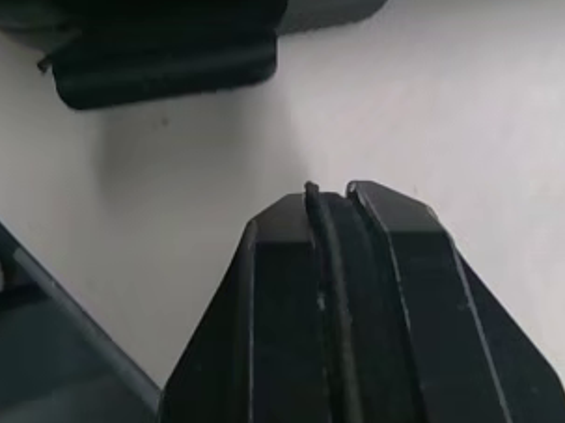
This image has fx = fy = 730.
Along the camera's viewing axis, the latch at pixel (163,41) is 94 millimetres out.
Between the spot at pixel (383,258) and the latch at pixel (163,41), the distance is 43 millimetres.
Of the two, the spot at pixel (383,258) and the spot at pixel (319,151), the farther is the spot at pixel (319,151).
From where the picture was taken, the spot at pixel (457,336) is about 65 millimetres away.
The spot at pixel (487,340) sits 65 millimetres from the camera.
